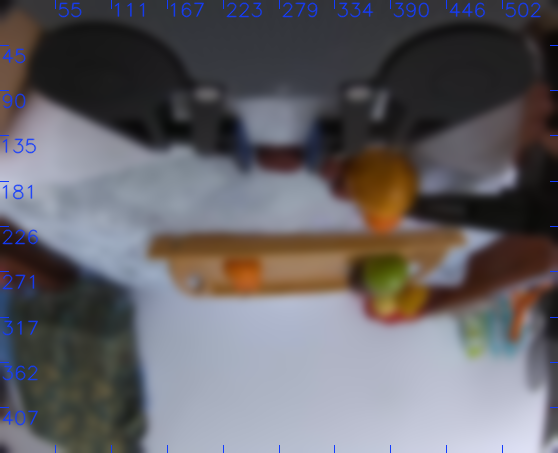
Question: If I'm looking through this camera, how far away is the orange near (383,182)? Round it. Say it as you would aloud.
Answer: Thirteen centimetres.

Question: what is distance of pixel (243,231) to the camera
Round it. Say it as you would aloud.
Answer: Twenty-five centimetres.

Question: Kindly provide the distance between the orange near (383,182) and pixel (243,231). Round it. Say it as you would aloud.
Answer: Fifteen centimetres.

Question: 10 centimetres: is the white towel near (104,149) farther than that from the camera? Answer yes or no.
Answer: Yes.

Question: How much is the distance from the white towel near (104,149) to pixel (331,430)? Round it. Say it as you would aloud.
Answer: Eighty-seven centimetres.

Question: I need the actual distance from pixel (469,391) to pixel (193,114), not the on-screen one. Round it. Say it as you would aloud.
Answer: One hundred sixteen centimetres.

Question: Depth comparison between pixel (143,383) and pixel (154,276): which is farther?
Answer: Pixel (143,383).

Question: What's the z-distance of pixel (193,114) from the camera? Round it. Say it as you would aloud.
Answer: Seven centimetres.

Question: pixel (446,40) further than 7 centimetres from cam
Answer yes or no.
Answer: No.

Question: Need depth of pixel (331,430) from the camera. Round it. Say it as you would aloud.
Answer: Sixty-two centimetres.

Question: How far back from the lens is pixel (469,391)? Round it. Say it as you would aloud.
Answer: Sixty-five centimetres.

